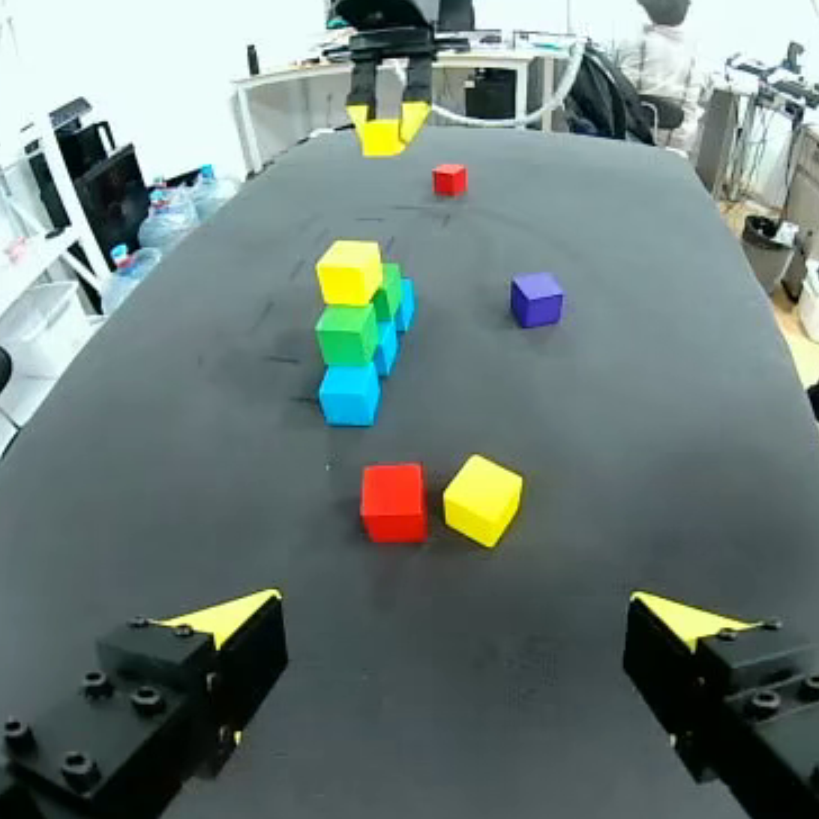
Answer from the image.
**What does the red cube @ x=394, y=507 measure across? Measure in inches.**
It measures about 1.2 inches.

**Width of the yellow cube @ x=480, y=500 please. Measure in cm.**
roughly 3.7 centimeters

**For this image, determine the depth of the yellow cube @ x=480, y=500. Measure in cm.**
It's roughly 23.5 centimeters from the lens.

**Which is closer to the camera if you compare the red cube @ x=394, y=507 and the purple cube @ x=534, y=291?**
The red cube, I think.

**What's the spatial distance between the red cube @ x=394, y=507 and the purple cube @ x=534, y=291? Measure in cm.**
~20.1 centimeters

